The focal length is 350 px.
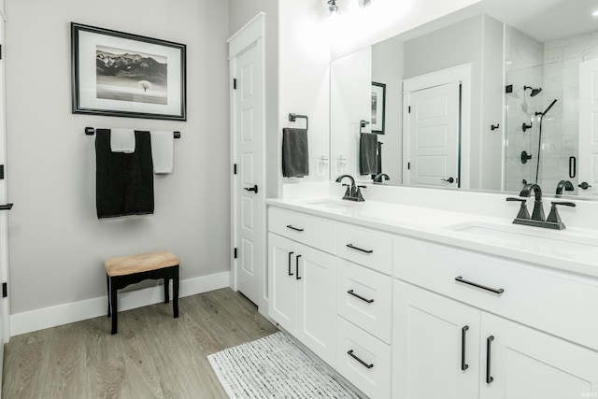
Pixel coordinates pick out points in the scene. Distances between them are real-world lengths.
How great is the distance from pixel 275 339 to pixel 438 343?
48.9 inches

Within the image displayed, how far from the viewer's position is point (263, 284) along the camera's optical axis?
257 centimetres

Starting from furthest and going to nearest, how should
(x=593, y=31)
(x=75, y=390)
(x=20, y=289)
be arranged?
(x=20, y=289) > (x=75, y=390) > (x=593, y=31)

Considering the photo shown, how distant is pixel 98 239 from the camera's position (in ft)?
8.46

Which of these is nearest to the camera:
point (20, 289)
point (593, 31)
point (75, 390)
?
point (593, 31)

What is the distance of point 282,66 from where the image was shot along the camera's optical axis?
239 centimetres

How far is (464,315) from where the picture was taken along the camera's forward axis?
118cm

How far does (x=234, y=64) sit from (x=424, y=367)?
2.60 meters

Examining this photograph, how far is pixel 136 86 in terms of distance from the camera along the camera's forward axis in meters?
2.64

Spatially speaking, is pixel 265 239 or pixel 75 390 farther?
pixel 265 239

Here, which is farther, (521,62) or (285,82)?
(285,82)

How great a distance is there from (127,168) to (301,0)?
1.70m

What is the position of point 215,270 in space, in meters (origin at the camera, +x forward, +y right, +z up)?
(3.13, -0.74, -0.63)

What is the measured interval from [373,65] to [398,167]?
0.70 m

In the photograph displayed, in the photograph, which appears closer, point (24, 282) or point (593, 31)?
point (593, 31)

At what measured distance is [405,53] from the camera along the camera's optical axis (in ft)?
6.99

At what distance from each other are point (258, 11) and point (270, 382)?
2.44 metres

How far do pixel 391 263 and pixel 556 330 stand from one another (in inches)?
23.2

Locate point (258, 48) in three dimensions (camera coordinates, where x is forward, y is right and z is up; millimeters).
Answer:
(2570, -295, 1100)

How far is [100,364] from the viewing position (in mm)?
1991

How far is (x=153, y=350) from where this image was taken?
84.4 inches

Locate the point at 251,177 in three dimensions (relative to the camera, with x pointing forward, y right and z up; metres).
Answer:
(2.77, -0.37, 0.18)

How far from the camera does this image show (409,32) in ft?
6.87
